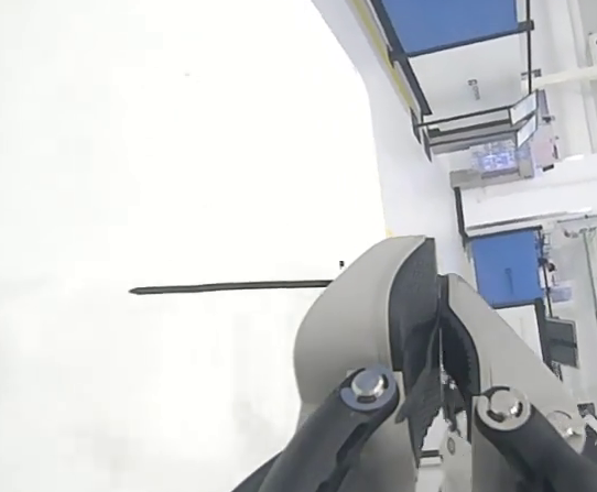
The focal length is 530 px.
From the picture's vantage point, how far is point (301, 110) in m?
0.570

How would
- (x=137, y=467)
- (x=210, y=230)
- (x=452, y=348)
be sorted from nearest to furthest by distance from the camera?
(x=452, y=348) < (x=137, y=467) < (x=210, y=230)

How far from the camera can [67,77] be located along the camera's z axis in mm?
287

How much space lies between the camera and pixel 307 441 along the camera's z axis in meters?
0.085

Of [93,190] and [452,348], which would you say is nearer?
[452,348]

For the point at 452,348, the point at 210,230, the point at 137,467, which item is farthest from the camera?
the point at 210,230

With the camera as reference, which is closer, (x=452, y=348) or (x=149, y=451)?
(x=452, y=348)

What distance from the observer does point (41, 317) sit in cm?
25.0

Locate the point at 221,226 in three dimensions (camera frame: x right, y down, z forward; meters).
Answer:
(-0.053, -0.014, 0.397)

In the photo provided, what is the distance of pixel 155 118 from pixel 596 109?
4.514 metres

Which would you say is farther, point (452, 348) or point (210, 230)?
point (210, 230)

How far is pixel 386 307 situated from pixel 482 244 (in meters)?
4.059

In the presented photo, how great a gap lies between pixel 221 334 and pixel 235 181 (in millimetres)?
122

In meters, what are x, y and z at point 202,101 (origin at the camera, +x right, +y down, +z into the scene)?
(-0.066, -0.102, 0.396)

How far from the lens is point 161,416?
11.93 inches

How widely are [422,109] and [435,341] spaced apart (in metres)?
4.143

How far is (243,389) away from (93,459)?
138mm

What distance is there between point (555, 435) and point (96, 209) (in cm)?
26.2

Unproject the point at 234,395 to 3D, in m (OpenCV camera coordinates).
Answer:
(-0.043, 0.103, 0.370)

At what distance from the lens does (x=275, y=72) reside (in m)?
0.520

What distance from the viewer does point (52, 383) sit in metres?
0.248

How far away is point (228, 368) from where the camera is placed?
0.372 m

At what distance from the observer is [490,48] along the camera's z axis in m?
3.392
